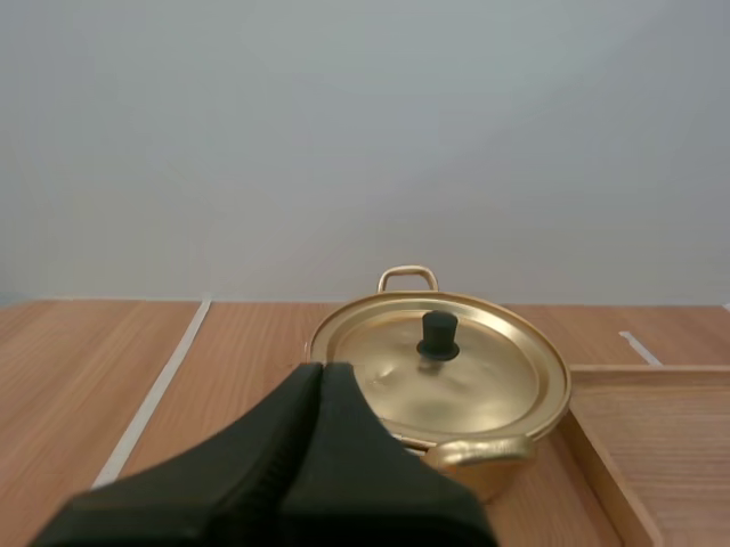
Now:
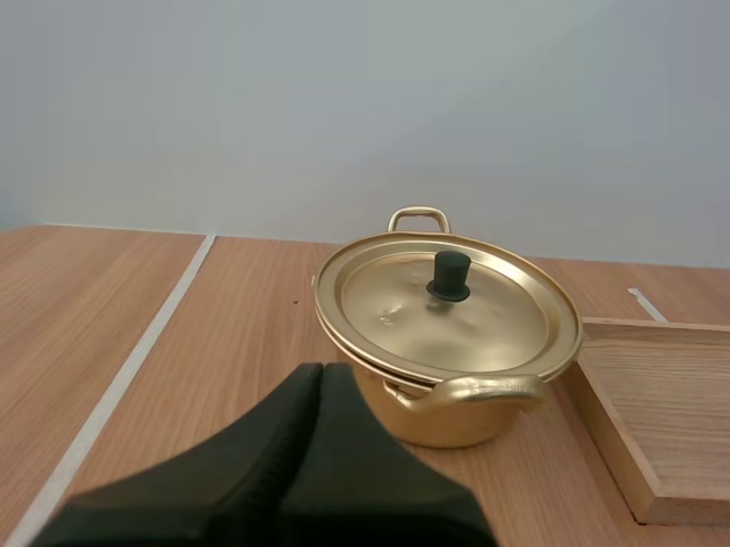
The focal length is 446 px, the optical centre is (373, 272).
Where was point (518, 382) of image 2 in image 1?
[507, 443]
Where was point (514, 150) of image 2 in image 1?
[496, 205]
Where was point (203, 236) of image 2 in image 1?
[199, 302]
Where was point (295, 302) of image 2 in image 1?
[291, 365]
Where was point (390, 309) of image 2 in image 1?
[382, 372]
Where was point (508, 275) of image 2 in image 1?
[497, 329]
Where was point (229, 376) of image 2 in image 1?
hidden
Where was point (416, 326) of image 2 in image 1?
[408, 388]
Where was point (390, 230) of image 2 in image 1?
[380, 291]
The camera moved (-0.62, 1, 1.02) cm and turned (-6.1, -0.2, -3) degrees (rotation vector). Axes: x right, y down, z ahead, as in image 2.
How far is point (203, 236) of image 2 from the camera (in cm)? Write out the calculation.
Match in image 1: (199, 302)
Lens distortion: small
With the camera's turn undone = (199, 302) rotated by (6.1, 0.2, 3) degrees = (201, 245)
Parallax in y = 245 - 236 = 9 px, too small to triangulate
Depth by eye ~ 47.7 cm
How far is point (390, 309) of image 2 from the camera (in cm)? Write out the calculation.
Match in image 1: (382, 372)
Lens distortion: small
With the camera's turn undone = (382, 372) rotated by (6.1, 0.2, 3) degrees = (379, 324)
Parallax in y = 324 - 309 = 15 px
Pixels from centre = 324 - 272 = 52 px
Depth = (focal length * move down - pixels from centre * move ahead) / parallax = (446 * 1 - 52 * 1.02) / 15 = (446 - 53.04) / 15 = 392.96 / 15 = 26.2 cm
